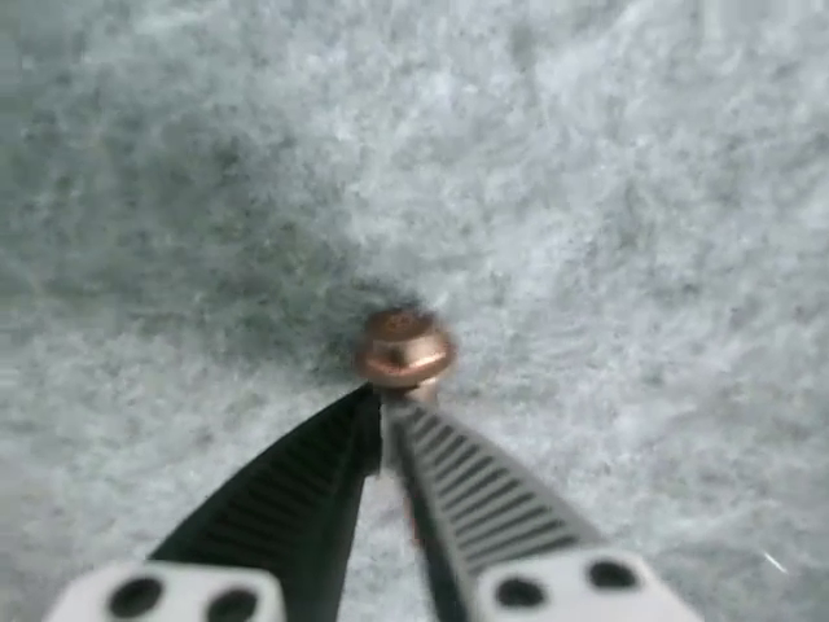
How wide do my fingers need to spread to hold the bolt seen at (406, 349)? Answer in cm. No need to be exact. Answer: Around 2 cm.
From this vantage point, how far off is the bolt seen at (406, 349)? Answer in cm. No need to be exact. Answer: Around 11 cm.
